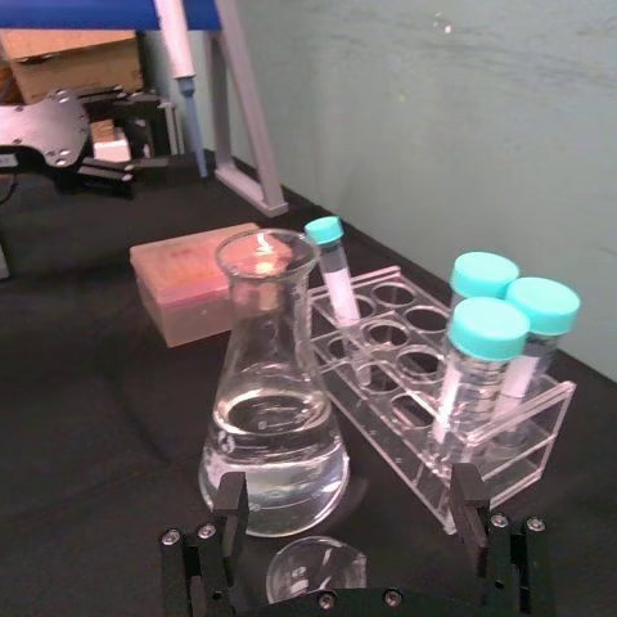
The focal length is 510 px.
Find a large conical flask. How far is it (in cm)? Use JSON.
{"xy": [274, 429], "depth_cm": 24.5}
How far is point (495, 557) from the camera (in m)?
0.123
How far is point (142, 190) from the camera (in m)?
0.679
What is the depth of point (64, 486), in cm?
29.1
